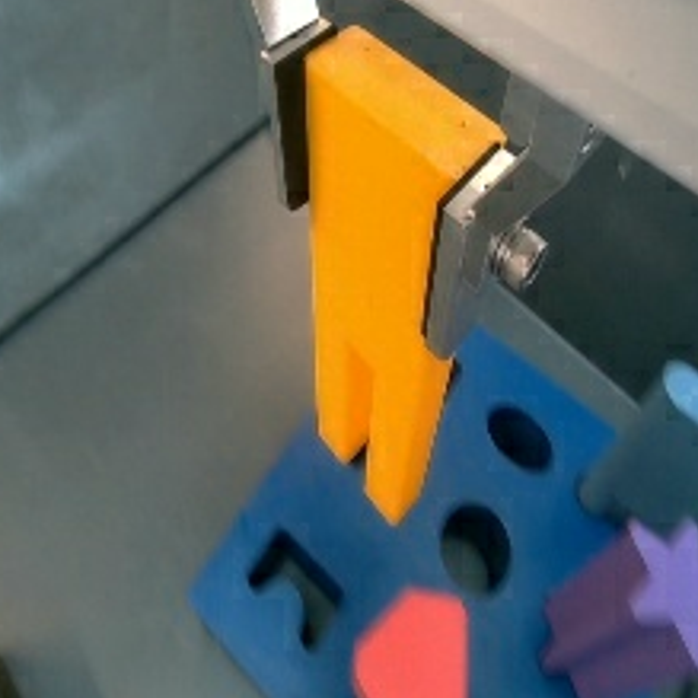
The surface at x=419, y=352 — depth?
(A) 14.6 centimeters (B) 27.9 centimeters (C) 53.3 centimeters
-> A
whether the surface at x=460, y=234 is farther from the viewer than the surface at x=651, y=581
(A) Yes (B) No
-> B
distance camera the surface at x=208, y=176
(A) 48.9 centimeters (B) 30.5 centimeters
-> A
